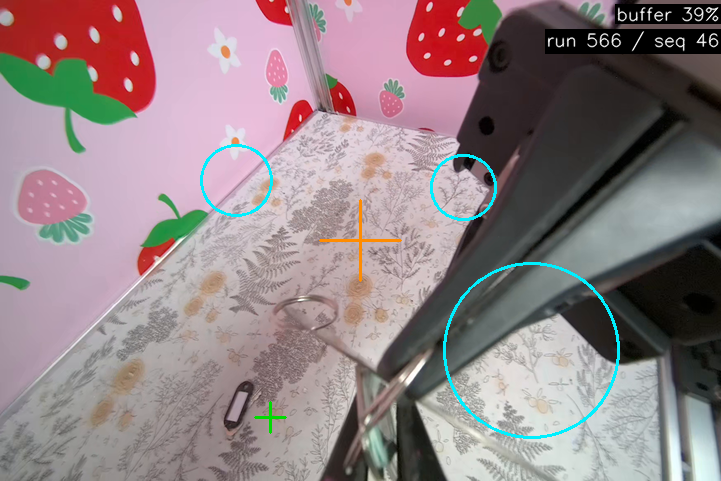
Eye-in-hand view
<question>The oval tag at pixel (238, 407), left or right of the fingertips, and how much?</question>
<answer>Left 17.3 centimetres.</answer>
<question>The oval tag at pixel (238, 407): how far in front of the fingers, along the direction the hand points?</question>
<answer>15.8 centimetres.</answer>
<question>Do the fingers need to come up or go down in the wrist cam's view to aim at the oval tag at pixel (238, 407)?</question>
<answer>Down.</answer>
